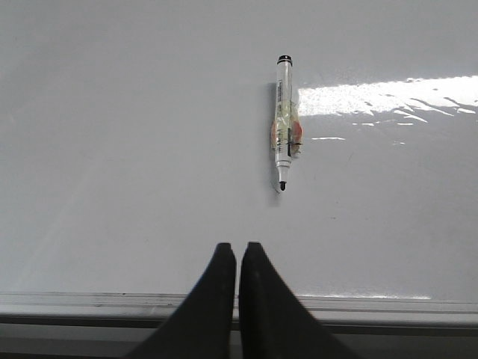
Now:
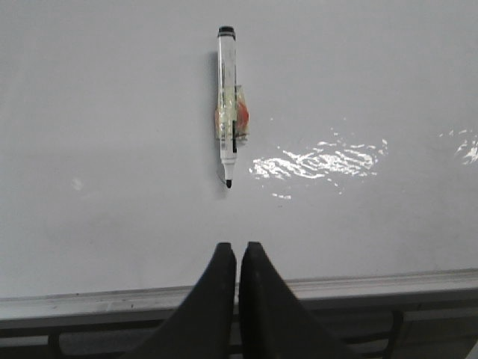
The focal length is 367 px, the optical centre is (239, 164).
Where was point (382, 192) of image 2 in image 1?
[443, 209]
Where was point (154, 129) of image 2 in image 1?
[215, 142]
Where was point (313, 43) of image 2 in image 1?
[360, 77]
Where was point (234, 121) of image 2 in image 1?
[289, 129]
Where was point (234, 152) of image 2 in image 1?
[289, 156]
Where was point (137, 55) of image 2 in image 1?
[207, 85]
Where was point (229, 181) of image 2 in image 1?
[283, 183]
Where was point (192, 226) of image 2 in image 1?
[244, 231]
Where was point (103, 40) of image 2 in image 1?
[180, 74]
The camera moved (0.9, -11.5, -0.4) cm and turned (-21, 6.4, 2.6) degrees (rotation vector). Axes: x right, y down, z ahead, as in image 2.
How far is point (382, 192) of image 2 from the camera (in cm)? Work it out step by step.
Match in image 1: (443, 209)
Lens distortion: small
Without the rotation = (443, 209) rotated by (21, -6.4, -2.6) degrees = (395, 65)
Shift in y = 65 - 192 = -127 px
Pixels from centre = 65 - 164 = -99 px
Depth = (focal length * move down - pixels from centre * move ahead) / shift = (367 * (-11.5) - (-99) * (-0.4)) / (-127) = (-4220.5 - 39.6) / (-127) = -4260.1 / (-127) = 33.5 cm
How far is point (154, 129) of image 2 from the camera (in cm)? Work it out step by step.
Match in image 1: (215, 142)
Lens distortion: small
Without the rotation = (215, 142) rotated by (21, -6.4, -2.6) degrees = (164, -2)
Shift in y = -2 - 129 = -131 px
Pixels from centre = -2 - 164 = -166 px
Depth = (focal length * move down - pixels from centre * move ahead) / shift = (367 * (-11.5) - (-166) * (-0.4)) / (-131) = (-4220.5 - 66.4) / (-131) = -4286.9 / (-131) = 32.7 cm
